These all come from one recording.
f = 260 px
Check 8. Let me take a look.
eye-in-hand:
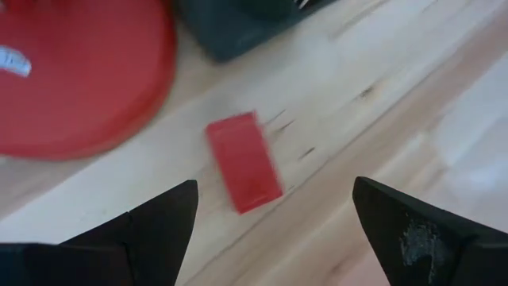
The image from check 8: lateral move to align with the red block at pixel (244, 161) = left 1.8 cm
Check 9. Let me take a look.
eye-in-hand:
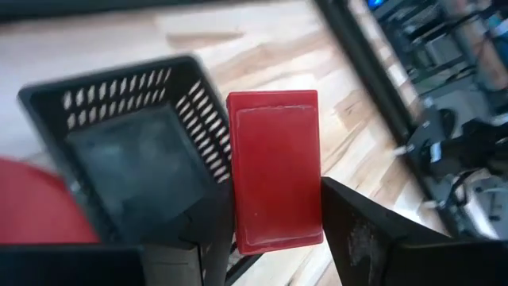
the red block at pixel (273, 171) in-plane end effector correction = left 0.3 cm, up 1.3 cm
